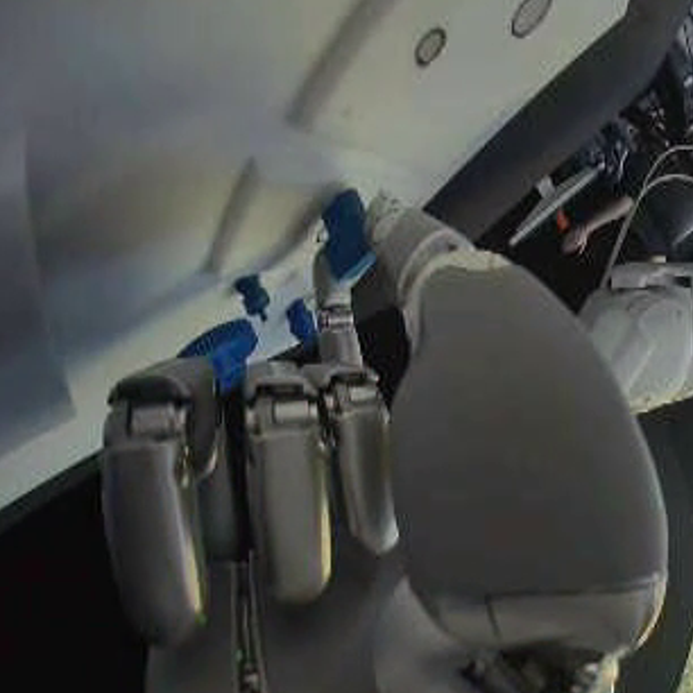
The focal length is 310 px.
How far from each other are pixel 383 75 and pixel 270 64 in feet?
0.121

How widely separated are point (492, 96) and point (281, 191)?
11.5 cm

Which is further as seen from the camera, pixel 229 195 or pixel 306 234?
pixel 306 234

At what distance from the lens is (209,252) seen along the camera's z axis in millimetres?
119

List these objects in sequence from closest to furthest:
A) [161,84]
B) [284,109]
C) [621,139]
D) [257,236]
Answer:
[161,84]
[284,109]
[257,236]
[621,139]

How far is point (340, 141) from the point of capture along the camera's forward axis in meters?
0.103

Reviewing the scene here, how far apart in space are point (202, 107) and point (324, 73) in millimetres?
35

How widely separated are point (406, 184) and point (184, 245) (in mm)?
122

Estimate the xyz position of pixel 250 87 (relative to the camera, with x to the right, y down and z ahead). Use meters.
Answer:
(-0.028, -0.054, 0.068)

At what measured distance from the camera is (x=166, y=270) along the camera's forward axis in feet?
0.355

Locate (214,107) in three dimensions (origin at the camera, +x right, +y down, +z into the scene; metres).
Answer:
(-0.036, -0.048, 0.066)

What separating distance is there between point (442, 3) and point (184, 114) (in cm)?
7.4

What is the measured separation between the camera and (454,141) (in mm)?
151

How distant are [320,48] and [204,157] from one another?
41mm

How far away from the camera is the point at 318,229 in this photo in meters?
0.150

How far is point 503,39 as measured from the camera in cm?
8.6

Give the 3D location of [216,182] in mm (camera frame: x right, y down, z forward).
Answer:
(-44, -42, 90)

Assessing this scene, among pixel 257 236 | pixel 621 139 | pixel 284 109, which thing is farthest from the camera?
pixel 621 139

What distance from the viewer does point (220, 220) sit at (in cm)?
10.7

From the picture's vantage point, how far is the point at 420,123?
0.118 meters

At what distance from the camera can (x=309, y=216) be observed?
134mm

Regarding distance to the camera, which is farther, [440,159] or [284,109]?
[440,159]

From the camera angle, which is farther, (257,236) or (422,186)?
(422,186)
